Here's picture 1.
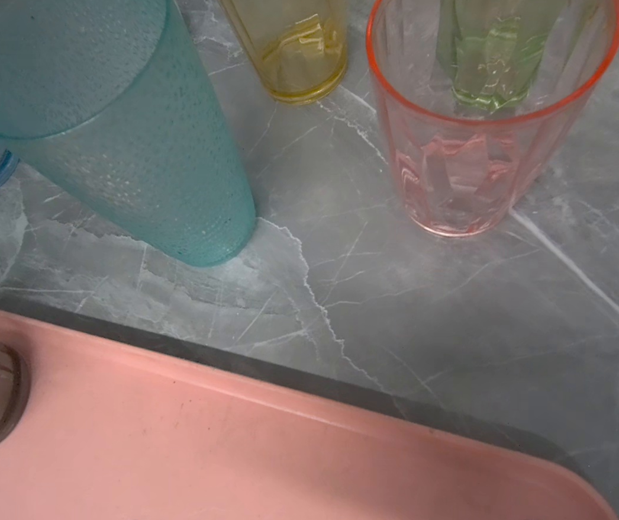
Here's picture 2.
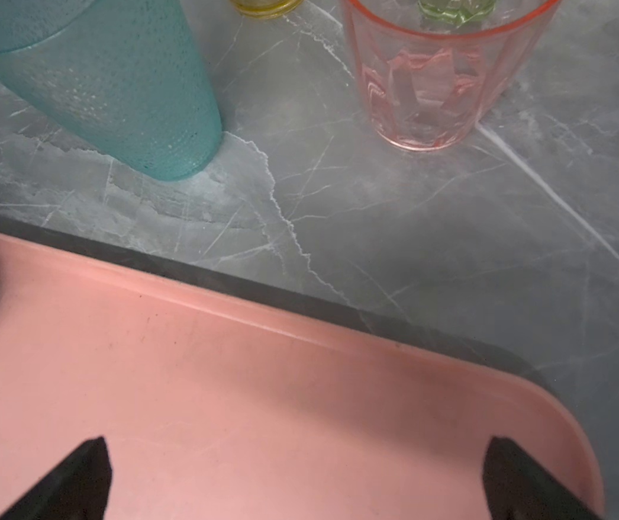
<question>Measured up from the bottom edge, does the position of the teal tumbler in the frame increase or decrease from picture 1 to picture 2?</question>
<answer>Increase.</answer>
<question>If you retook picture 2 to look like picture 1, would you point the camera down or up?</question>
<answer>Up.</answer>
